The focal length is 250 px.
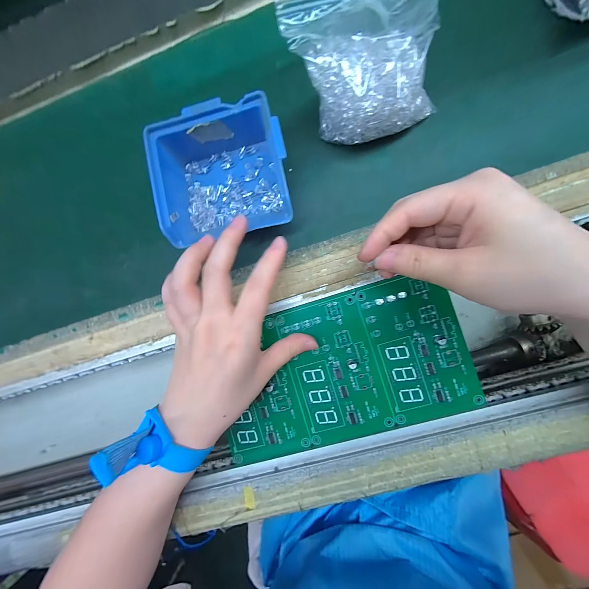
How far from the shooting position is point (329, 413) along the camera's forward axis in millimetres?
232

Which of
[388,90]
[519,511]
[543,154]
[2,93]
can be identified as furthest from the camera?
[519,511]

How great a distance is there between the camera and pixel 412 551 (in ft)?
0.906

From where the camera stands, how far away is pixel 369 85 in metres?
0.176

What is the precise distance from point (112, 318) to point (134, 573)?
0.208 meters

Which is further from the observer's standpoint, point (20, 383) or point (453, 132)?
point (20, 383)

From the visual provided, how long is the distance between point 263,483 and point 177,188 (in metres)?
0.273

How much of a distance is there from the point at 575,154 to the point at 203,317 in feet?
1.029

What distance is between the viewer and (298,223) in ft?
0.748

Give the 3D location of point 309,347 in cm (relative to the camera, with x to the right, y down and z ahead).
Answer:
(1.3, 4.6, 22.2)

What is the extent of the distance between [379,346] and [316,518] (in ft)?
0.879

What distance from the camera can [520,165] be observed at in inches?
8.06

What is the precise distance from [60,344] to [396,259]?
1.054ft

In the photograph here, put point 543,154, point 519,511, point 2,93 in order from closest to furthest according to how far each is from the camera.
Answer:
point 543,154, point 2,93, point 519,511

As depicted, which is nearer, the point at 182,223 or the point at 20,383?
the point at 182,223

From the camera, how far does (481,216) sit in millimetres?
128

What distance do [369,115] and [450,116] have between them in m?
0.083

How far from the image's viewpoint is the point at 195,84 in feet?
0.830

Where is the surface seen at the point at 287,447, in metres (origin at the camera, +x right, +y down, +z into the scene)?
(-0.006, 0.142, 0.236)

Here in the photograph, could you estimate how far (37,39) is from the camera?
0.715ft

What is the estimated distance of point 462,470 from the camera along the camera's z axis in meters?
0.207

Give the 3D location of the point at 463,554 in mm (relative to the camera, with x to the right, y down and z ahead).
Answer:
(191, 293, 287)

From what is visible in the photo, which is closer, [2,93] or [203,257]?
[203,257]
